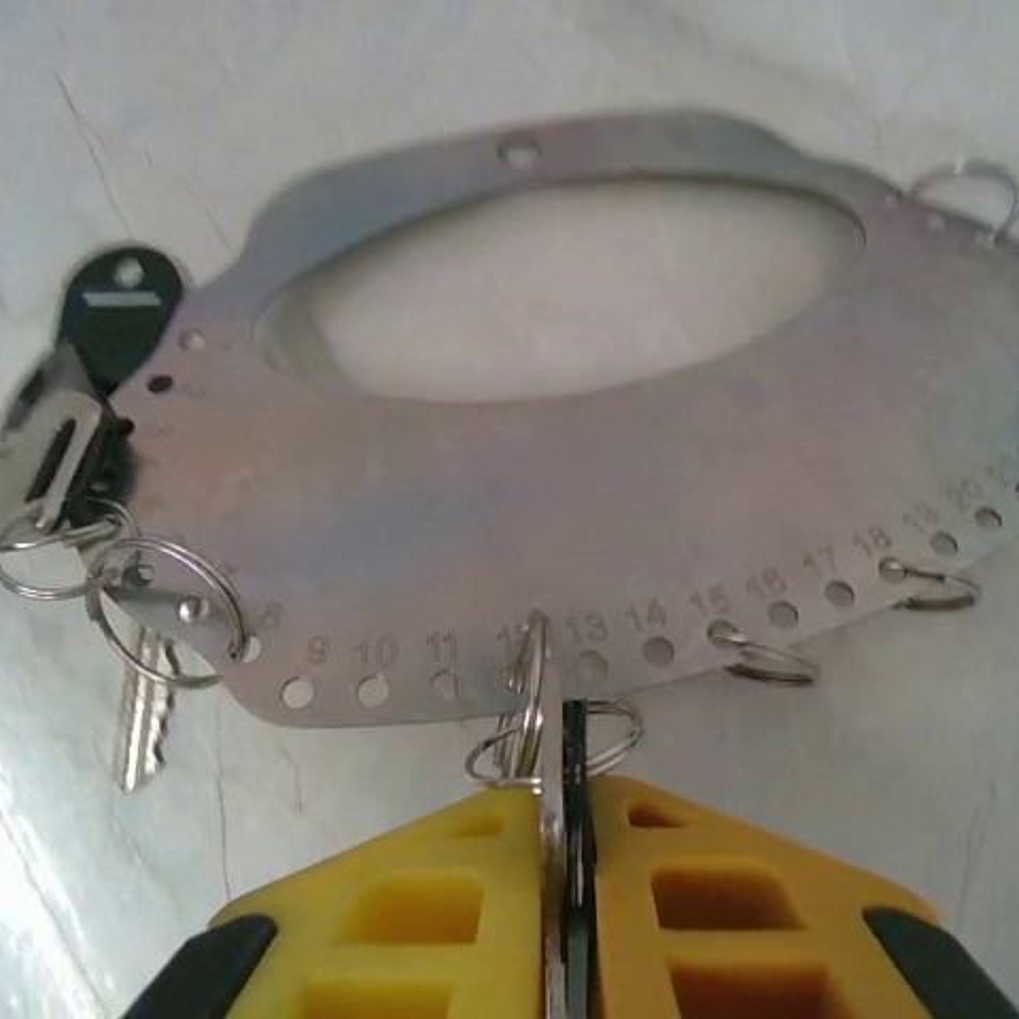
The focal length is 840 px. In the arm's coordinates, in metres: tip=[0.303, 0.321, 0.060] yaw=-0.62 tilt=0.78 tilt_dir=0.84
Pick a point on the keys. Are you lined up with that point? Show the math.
Keys: pixel (85, 451)
Spot straight below the gripper: (537, 813)
Offset right in the picture ≈ -0.067 m
Offset up in the picture ≈ 0.051 m
Picture right, in the arm's axes = (cos(yaw), sin(yaw)) = (cos(-0.62), sin(-0.62)) = (0.814, -0.581)
Picture up, in the arm's axes = (-sin(yaw), cos(yaw)) = (0.581, 0.814)
Move = offset right × picture right + offset up × picture up = -0.067 × (0.814, -0.581) + 0.051 × (0.581, 0.814) = (-0.025, 0.080) m
Goal = tip + move = (0.303, 0.321) + (-0.025, 0.080) = (0.278, 0.401) m
Length of the move = √((-0.025)² + 0.080²) = 0.084 m
Lined up (within 0.02 m)? 0.084 ≥ 0.02, so no
